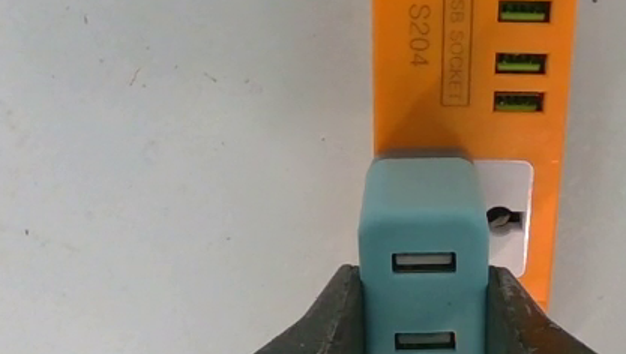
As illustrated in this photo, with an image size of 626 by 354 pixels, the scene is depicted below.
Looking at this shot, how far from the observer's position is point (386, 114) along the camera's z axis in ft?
0.526

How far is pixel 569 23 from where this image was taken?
14.7 centimetres

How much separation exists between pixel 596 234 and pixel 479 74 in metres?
0.078

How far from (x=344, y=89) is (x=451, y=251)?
3.22 inches

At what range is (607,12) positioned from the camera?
0.571ft

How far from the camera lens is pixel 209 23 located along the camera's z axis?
19.0cm

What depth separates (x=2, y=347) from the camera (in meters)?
0.234

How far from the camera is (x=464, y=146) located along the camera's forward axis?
160 mm

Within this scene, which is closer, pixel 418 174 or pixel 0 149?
pixel 418 174

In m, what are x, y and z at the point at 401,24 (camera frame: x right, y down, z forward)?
(0.021, -0.036, 0.153)

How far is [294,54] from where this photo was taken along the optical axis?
190 millimetres

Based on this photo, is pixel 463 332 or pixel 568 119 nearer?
pixel 463 332

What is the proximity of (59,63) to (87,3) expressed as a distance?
0.020 m

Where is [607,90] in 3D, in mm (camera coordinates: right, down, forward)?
(87, -26, 181)

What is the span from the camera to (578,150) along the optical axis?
0.187 m

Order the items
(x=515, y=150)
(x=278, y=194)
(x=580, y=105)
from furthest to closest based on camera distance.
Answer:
(x=278, y=194)
(x=580, y=105)
(x=515, y=150)

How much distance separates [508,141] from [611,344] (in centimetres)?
9.8

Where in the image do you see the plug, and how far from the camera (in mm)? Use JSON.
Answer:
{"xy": [424, 239], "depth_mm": 121}
